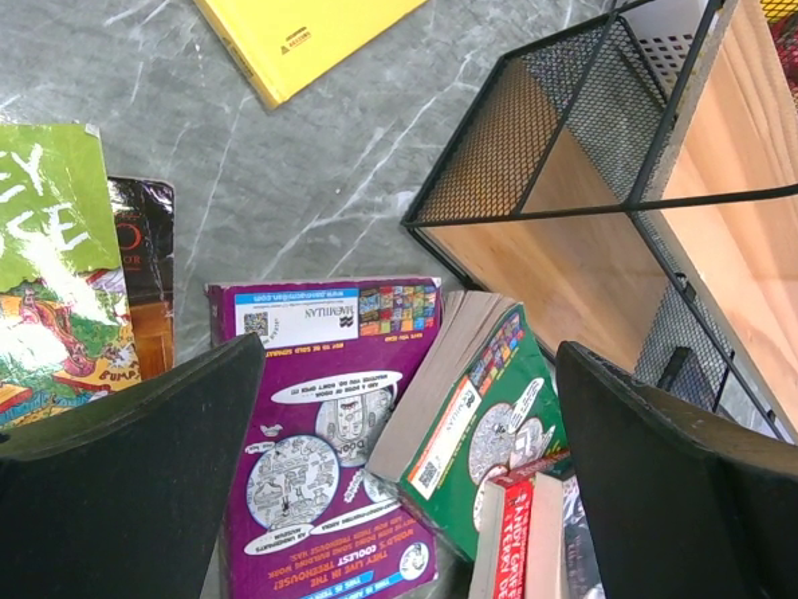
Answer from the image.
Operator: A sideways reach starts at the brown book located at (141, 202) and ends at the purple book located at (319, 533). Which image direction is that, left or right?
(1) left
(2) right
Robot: 2
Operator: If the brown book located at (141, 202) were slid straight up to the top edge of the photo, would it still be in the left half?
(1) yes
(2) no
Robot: 1
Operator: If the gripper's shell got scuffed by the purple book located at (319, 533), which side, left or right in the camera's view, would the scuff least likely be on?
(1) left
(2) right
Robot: 2
